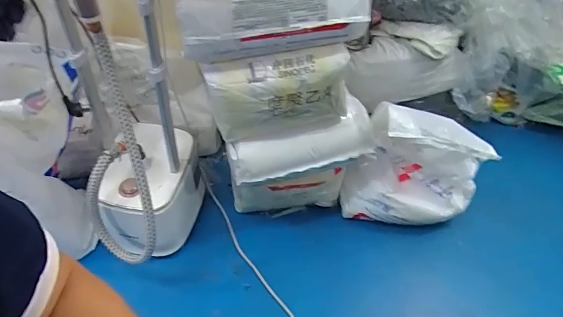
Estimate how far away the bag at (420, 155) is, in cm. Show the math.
Edges: (357, 159), (500, 158)
Real size ~ 40.4 cm
Size in pixels = sqrt((500 - 357)**2 + (159 - 158)**2) = 143 px
Focal length ~ 400 px
Distance = focal length * real size / size in pixels = 400 * 40.4 / 143 = 113.0 cm
